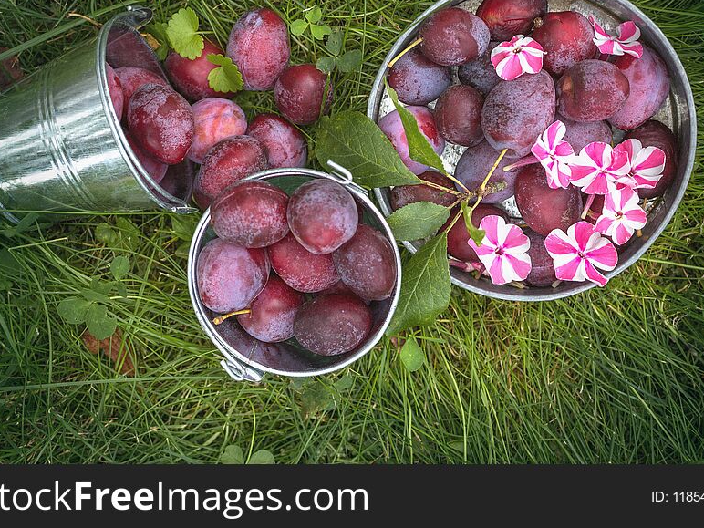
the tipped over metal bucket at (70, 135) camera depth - 54cm
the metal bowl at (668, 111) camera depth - 58cm
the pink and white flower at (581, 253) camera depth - 54cm
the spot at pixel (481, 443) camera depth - 64cm
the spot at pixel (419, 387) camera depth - 64cm
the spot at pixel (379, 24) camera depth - 64cm
